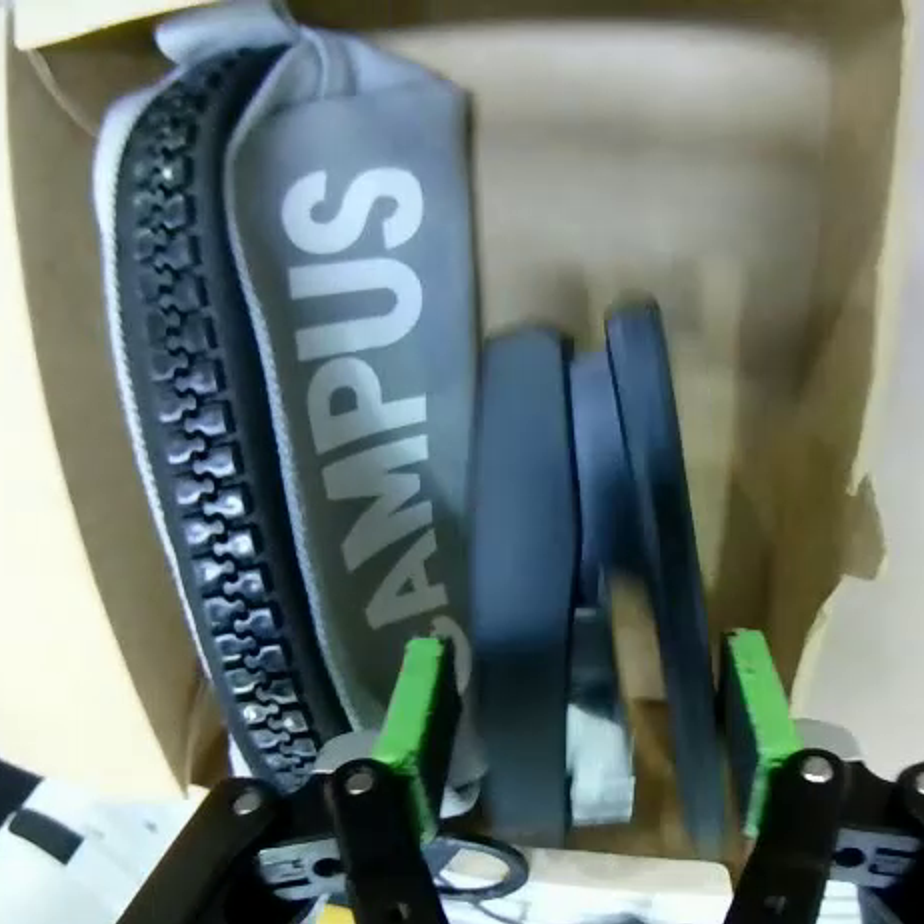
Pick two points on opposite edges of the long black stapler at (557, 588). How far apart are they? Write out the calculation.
Actual size ≈ 5.0 cm
Opposite edges: (472, 596), (701, 577)
Size in pixels = √((701 - 472)² + (596 - 577)²) = 230 px
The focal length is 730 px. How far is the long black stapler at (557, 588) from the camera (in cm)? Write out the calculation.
Distance from the camera = focal length × actual size / size in pixels = 730 × 5.0 / 230 = 15.9 cm
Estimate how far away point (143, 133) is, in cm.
11.9
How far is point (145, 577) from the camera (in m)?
0.19
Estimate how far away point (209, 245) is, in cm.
12.1
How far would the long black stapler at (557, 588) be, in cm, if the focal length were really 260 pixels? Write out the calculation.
Distance from the camera = focal length × actual size / size in pixels = 260 × 5.0 / 230 = 5.7 cm
